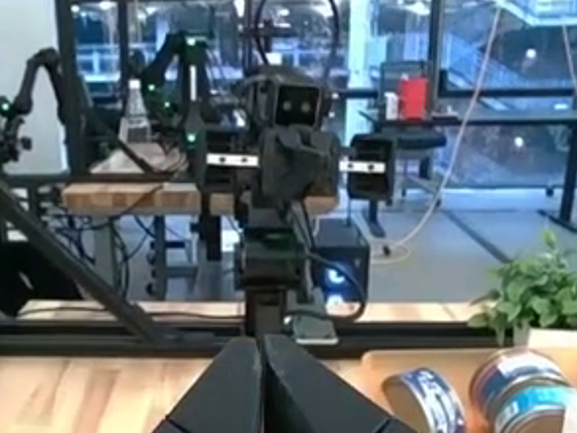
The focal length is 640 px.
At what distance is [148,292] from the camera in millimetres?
2875

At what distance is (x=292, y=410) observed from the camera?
0.262ft

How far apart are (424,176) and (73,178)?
3.536 meters

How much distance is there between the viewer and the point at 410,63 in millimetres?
4823

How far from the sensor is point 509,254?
4039mm

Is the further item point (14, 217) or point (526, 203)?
point (526, 203)

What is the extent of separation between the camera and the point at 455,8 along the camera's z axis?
4.793 m

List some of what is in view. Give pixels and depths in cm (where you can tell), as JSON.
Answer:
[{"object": "orange tray", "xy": [388, 367]}, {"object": "potted plant", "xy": [562, 288], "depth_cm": 68.8}, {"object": "wooden table", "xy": [56, 430], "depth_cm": 60.0}]

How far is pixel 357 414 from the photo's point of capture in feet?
0.249

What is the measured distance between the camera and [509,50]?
15.978ft

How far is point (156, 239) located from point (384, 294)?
1.230m

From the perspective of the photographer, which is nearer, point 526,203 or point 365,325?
point 365,325

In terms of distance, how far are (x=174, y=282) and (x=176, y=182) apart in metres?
1.209

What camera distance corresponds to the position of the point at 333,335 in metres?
0.789

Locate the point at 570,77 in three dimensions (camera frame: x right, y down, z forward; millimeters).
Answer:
(1973, -973, 4885)

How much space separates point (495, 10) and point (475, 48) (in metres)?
0.274

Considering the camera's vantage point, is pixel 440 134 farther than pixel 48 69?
Yes

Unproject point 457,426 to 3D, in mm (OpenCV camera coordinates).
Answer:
(138, 173, 535)
